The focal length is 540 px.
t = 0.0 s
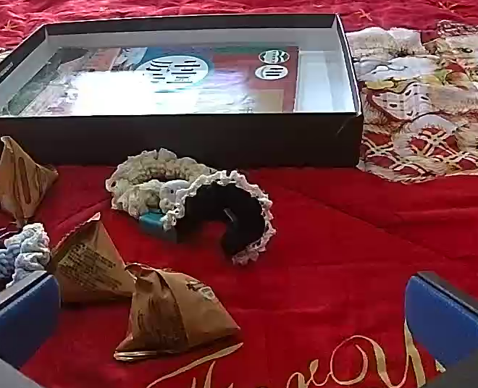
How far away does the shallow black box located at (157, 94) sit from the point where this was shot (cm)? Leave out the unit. 45.9
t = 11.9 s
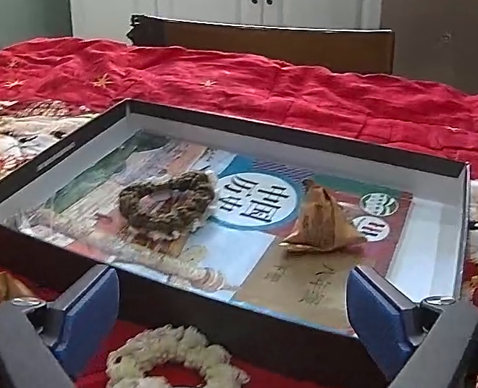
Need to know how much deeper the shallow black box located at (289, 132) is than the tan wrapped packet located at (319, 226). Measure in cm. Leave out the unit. 10.3
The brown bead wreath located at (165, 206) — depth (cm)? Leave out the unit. 38.4
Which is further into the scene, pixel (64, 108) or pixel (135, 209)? pixel (64, 108)
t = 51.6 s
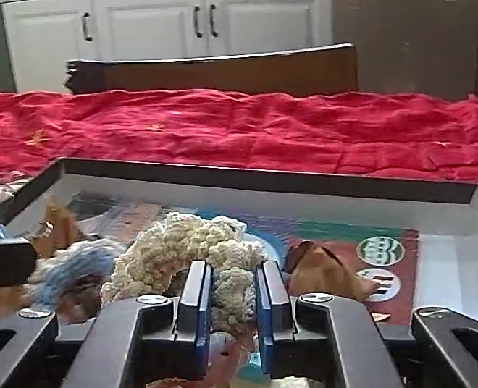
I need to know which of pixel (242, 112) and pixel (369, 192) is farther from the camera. pixel (242, 112)
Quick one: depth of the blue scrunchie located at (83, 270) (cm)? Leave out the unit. 28.2
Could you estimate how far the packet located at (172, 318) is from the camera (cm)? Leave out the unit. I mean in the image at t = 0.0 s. 23.5
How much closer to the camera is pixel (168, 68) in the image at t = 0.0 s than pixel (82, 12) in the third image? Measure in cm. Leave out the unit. 137.7
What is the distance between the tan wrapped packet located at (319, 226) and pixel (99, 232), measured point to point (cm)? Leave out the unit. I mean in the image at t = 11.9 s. 15.5
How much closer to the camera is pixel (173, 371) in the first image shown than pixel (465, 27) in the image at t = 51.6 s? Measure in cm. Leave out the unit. 99.9
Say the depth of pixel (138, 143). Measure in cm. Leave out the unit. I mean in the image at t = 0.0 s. 36.7
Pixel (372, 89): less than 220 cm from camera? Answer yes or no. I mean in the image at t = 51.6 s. yes
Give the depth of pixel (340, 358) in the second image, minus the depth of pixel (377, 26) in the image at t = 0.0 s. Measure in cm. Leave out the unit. -31.9
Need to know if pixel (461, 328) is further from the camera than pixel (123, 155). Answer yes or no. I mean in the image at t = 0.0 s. no
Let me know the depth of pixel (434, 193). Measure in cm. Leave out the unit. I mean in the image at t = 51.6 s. 33.8
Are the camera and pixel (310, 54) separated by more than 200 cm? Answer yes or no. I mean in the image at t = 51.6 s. no
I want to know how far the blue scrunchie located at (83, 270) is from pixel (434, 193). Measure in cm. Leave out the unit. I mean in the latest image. 22.2
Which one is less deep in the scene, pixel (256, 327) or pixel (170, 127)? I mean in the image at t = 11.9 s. pixel (256, 327)
